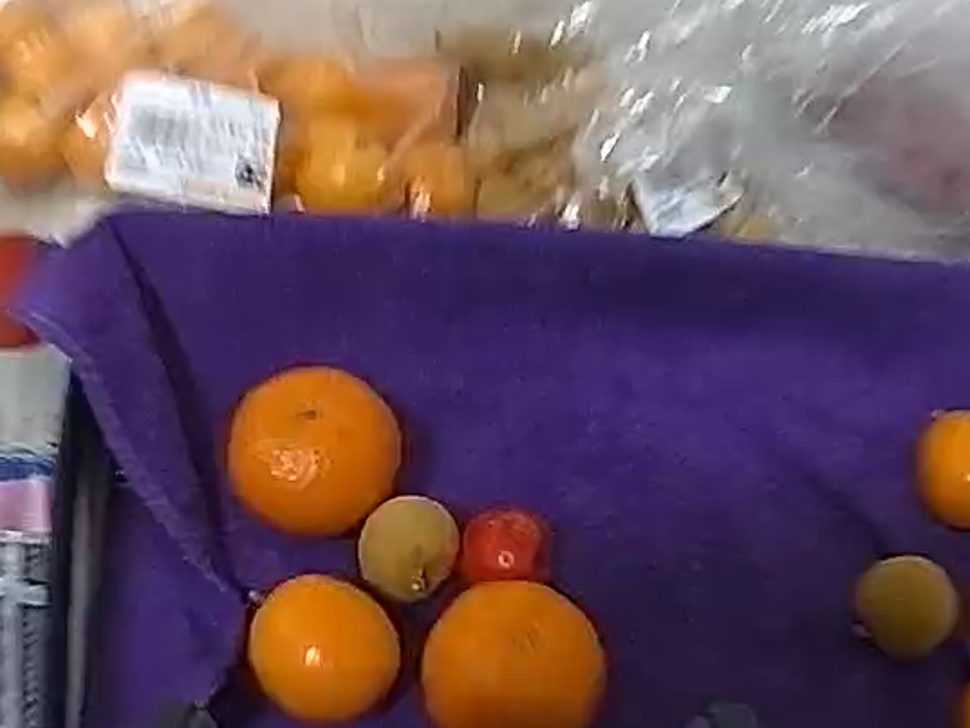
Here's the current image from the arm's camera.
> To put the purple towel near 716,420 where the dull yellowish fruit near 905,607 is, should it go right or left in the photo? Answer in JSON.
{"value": "right"}
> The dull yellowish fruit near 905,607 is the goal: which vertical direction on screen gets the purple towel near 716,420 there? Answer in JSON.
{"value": "down"}
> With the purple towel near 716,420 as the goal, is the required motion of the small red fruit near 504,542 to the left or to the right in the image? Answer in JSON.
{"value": "right"}
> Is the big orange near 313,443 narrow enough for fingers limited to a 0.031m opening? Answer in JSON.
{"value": false}
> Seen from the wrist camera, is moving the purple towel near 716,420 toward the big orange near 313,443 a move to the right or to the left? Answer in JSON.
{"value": "left"}
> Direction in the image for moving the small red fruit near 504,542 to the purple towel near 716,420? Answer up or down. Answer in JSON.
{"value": "up"}
